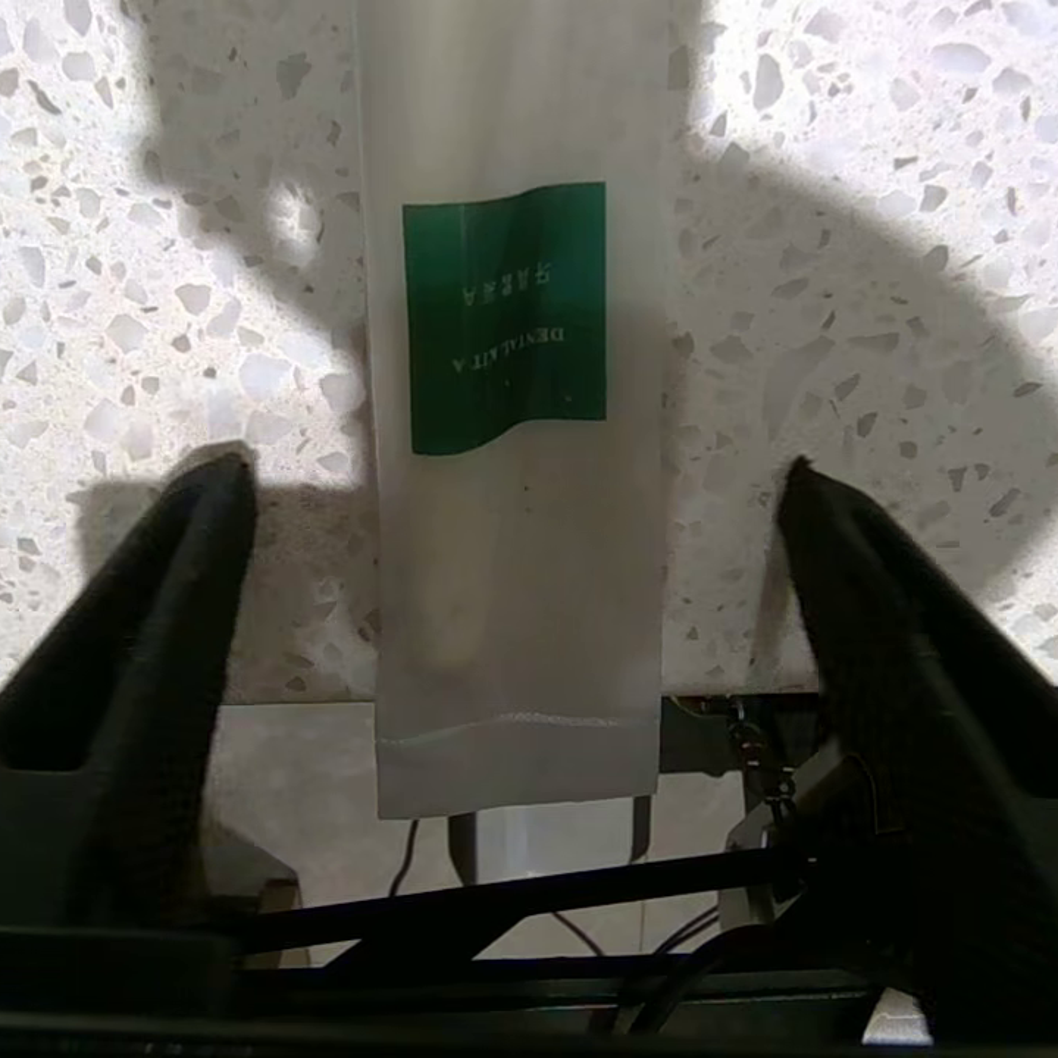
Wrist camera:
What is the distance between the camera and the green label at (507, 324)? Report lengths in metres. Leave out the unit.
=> 0.119
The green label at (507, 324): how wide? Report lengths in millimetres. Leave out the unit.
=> 24
